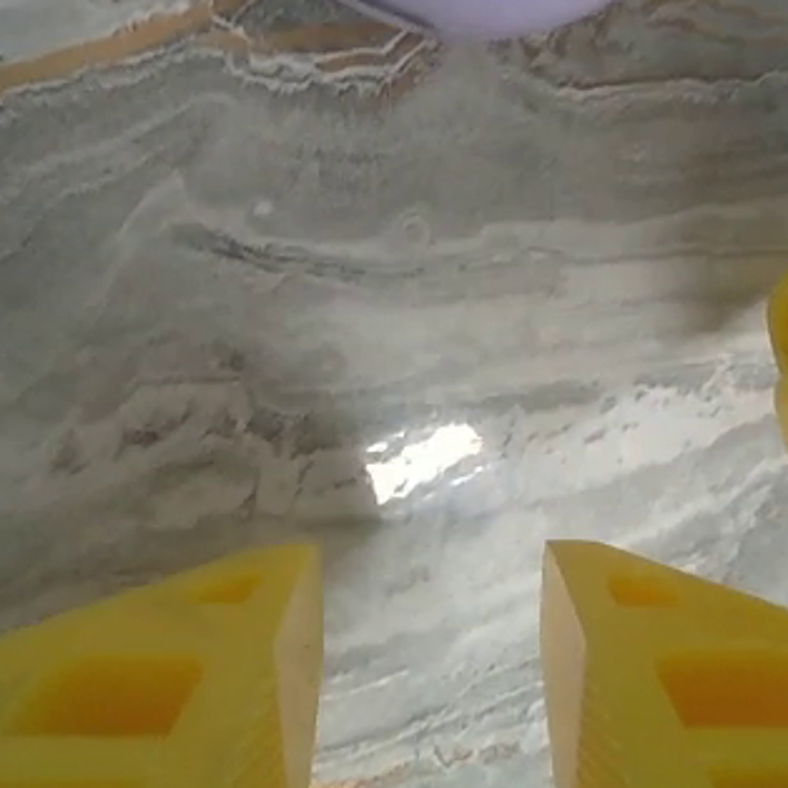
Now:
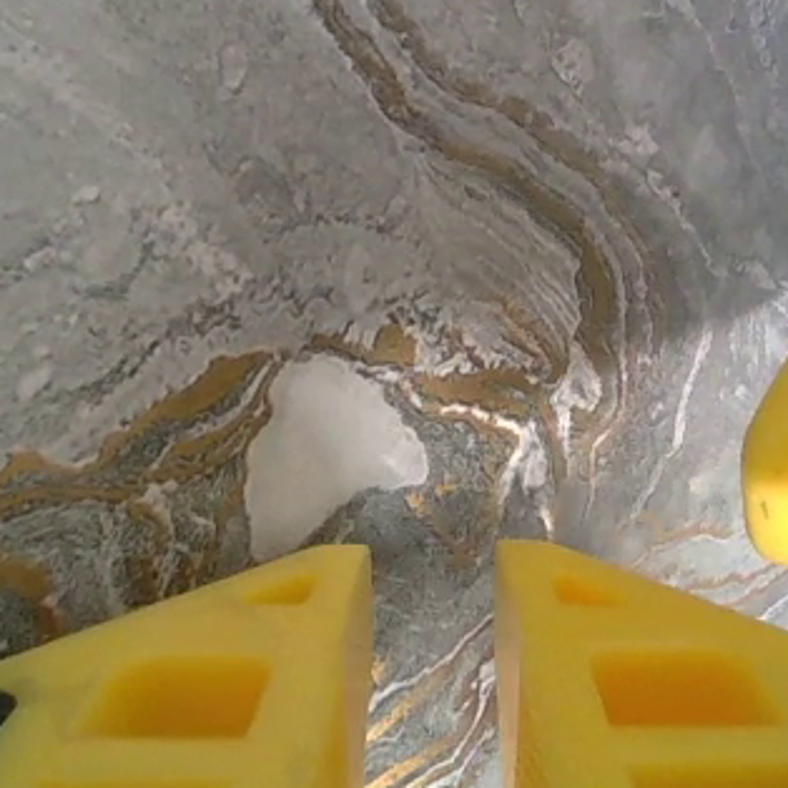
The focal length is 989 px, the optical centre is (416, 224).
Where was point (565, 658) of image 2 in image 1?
moved
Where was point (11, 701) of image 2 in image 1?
on the gripper
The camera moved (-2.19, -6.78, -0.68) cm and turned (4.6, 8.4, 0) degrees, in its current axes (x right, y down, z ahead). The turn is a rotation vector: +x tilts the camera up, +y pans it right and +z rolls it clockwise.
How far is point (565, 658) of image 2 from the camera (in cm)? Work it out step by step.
In image 1: it moved, so can't triangulate
Estimated depth ≈ 6.8 cm
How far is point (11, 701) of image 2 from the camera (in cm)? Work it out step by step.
In image 1: it moves with the camera, so can't triangulate
Estimated depth ≈ 6.4 cm
